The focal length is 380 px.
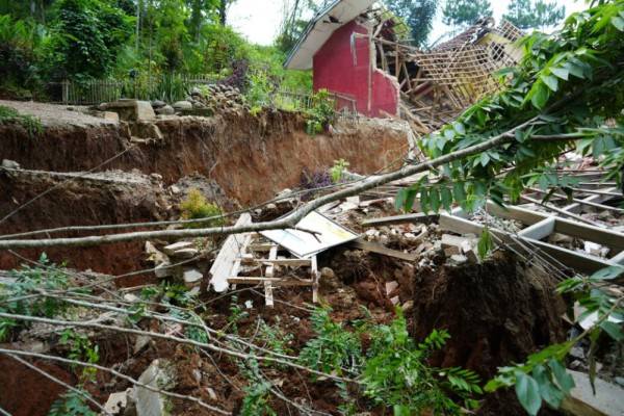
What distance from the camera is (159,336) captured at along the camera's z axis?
60.6 inches

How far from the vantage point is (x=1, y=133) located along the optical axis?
475 centimetres

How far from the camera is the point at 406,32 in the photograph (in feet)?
52.5

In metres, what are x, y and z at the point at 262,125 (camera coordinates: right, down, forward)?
(-1.17, -1.95, 9.02)

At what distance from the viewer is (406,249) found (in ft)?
18.7

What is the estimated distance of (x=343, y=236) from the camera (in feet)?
19.5

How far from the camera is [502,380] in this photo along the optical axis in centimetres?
110

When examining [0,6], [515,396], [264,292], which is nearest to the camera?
[515,396]

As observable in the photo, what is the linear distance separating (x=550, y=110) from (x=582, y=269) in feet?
6.10

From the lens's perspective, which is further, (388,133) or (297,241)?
(388,133)

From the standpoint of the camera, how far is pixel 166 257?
590 cm

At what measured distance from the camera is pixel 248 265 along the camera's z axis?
5.59 meters

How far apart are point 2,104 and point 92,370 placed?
4.91 m

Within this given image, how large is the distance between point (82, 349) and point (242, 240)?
3204 millimetres

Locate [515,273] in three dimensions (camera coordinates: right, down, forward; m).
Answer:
(1.75, 0.56, 3.29)

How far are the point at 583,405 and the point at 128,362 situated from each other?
3403 millimetres

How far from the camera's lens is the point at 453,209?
4.61 metres

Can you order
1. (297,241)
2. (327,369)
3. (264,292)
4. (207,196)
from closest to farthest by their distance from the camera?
(327,369), (264,292), (297,241), (207,196)

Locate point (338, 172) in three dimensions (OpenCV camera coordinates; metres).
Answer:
(0.65, -0.89, 9.43)

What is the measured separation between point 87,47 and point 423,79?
1110 cm

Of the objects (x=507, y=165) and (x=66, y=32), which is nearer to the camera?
(x=507, y=165)

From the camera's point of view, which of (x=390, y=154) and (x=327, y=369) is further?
(x=390, y=154)

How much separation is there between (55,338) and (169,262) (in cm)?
317
